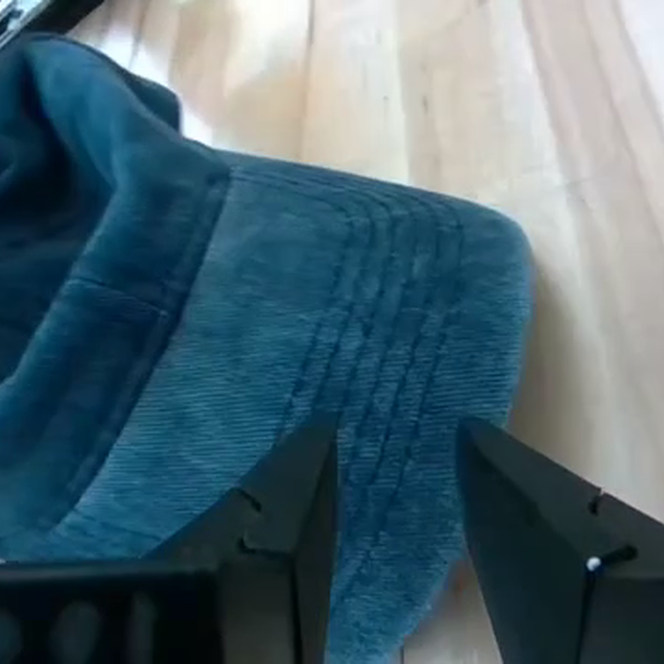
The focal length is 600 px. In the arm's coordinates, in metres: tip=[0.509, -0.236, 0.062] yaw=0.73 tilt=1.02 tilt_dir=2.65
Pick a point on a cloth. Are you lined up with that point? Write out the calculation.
Cloth: pixel (207, 294)
Spot straight below the gripper: (443, 473)
Error right in the image ≈ -0.047 m
Error up in the image ≈ 0.045 m
Image right, in the arm's axes = (cos(yaw), sin(yaw)) = (cos(0.73), sin(0.73)) = (0.745, 0.667)
Image up, in the arm's axes = (-sin(yaw), cos(yaw)) = (-0.667, 0.745)
Move = error right * image right + error up * image up = -0.047 * (0.745, 0.667) + 0.045 * (-0.667, 0.745) = (-0.065, 0.002) m
New position = tip + move = (0.509, -0.236) + (-0.065, 0.002) = (0.444, -0.234) m
Length of the move = sqrt((-0.065)^2 + 0.002^2) = 0.065 m
Lined up (within 0.02 m)? 0.065 >= 0.02, so no
